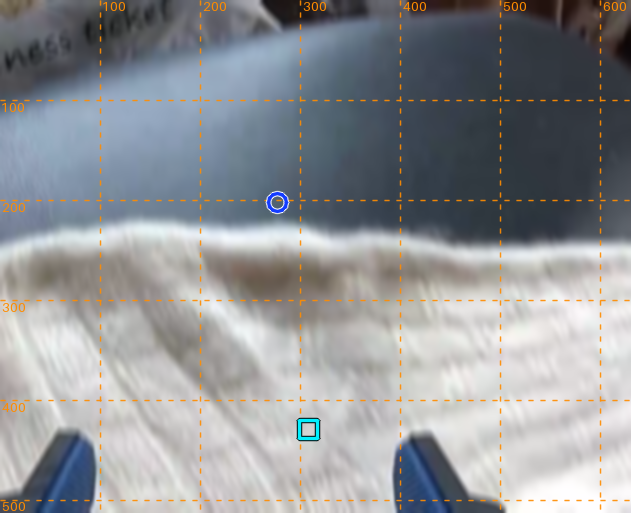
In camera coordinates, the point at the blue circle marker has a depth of 250 millimeters.
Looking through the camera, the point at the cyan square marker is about 174 millimeters away.
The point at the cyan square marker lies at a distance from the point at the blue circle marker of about 109 millimeters.
